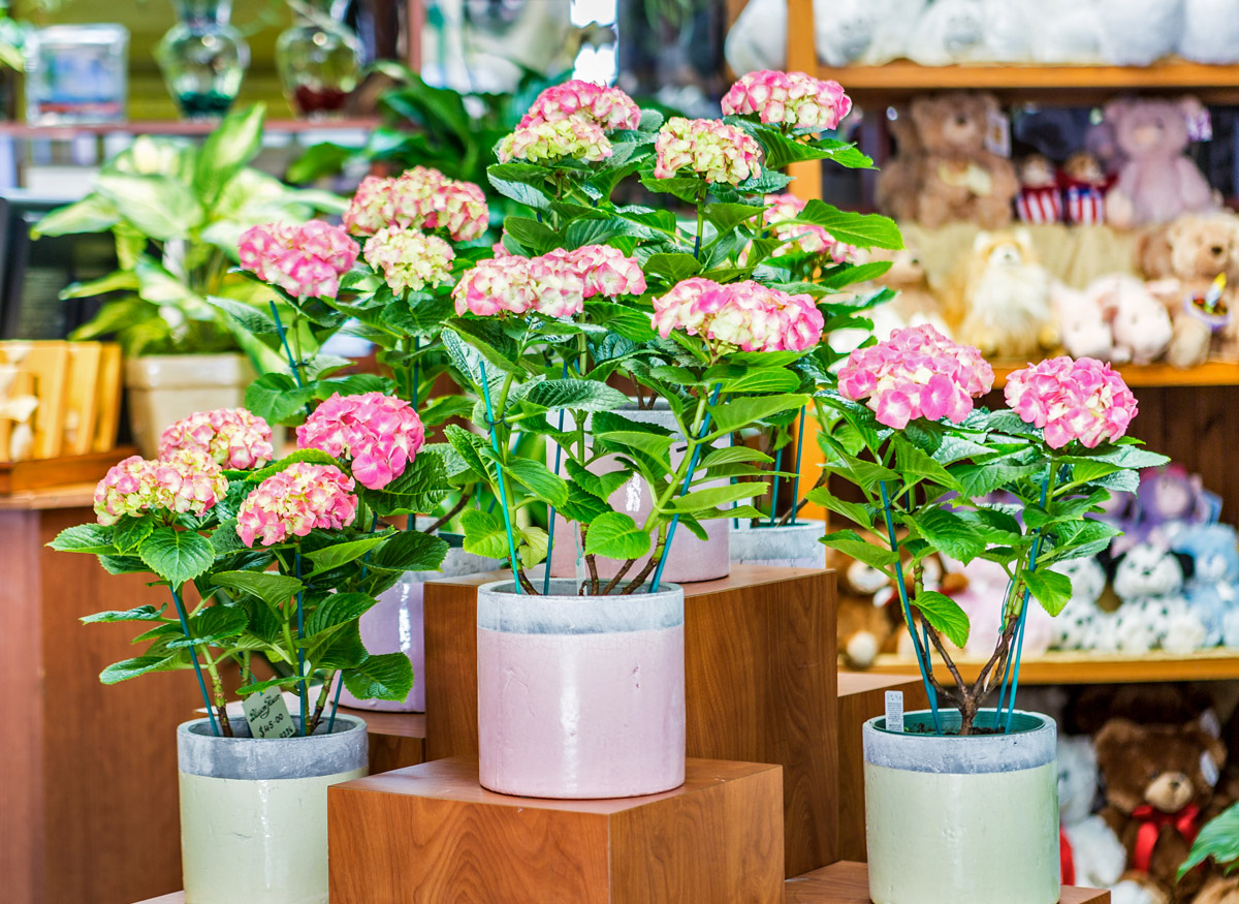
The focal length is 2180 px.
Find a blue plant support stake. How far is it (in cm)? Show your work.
Position in the image: (909, 612)
Endpoints: (879, 482), (938, 733)
Size in the image = √((938 − 879)² + (733 − 482)²) = 258 px
Physical size ≈ 20.4 cm
Depth = focal length × physical size ÷ size in the image = 2180 × 20.4 ÷ 258 = 172.4 cm
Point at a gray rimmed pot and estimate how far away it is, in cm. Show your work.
Position in the image: (578, 691)
Endpoints: (477, 612), (682, 770)
Size in the image = √((682 − 477)² + (770 − 612)²) = 259 px
Physical size ≈ 19.1 cm
Depth = focal length × physical size ÷ size in the image = 2180 × 19.1 ÷ 259 = 160.8 cm
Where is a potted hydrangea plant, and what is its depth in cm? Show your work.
Position in the image: (600, 445)
Endpoints: (545, 792), (679, 123)
Size in the image = √((679 − 545)² + (792 − 123)²) = 682 px
Physical size ≈ 51.0 cm
Depth = focal length × physical size ÷ size in the image = 2180 × 51.0 ÷ 682 = 163.0 cm
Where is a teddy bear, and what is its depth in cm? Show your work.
Position in the image: (1080, 819)
Endpoints: (1070, 737), (1097, 886)
Size in the image = √((1097 − 1070)² + (886 − 737)²) = 151 px
Physical size ≈ 21.5 cm
Depth = focal length × physical size ÷ size in the image = 2180 × 21.5 ÷ 151 = 310.4 cm
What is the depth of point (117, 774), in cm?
274.4
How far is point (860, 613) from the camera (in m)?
3.009
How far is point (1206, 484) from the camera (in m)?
3.264
